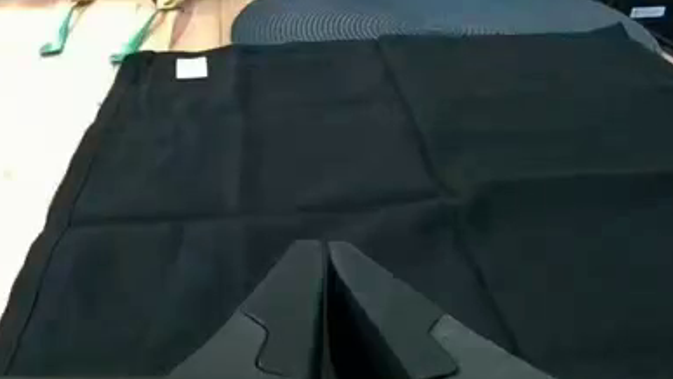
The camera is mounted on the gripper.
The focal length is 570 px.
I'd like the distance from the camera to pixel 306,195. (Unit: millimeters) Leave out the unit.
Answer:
303
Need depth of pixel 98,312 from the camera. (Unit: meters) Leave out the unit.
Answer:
0.236
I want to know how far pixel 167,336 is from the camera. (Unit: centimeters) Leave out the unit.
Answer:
22.9
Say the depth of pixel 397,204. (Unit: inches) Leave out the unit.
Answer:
11.9
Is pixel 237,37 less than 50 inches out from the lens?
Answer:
yes
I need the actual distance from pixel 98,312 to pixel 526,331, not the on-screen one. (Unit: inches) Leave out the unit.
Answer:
7.1
